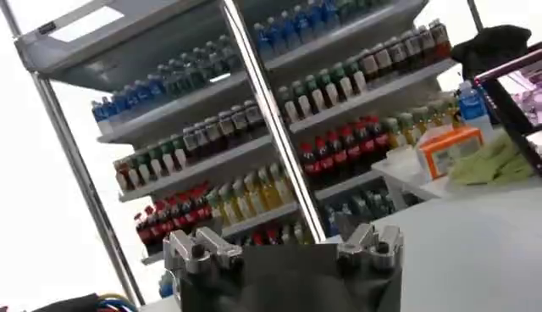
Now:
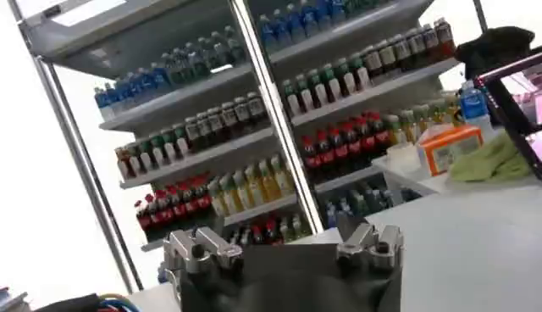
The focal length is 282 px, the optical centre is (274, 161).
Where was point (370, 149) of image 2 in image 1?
[370, 154]
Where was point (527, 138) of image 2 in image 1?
[528, 138]
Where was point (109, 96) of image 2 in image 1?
[107, 109]
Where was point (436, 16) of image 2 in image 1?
[431, 17]
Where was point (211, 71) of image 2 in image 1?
[208, 81]
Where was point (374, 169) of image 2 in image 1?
[374, 174]
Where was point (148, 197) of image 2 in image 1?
[148, 209]
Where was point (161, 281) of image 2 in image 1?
[163, 296]
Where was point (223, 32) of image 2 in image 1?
[217, 42]
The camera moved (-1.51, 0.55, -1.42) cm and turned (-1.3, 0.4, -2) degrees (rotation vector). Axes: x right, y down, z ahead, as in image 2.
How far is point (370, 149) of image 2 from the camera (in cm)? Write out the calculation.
Match in image 1: (370, 154)
Lens distortion: small
With the camera's turn undone = (370, 154) rotated by (1.3, -0.4, 2) degrees = (368, 151)
Shift in x = 368 - 370 = -2 px, too small to triangulate
Estimated depth ~ 138.2 cm
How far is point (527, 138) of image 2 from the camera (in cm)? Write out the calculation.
Match in image 1: (528, 138)
Lens distortion: small
With the camera's turn undone = (528, 138) rotated by (1.3, -0.4, 2) degrees = (526, 141)
Shift in y = 141 - 138 = 3 px, too small to triangulate
Estimated depth ~ 55.1 cm
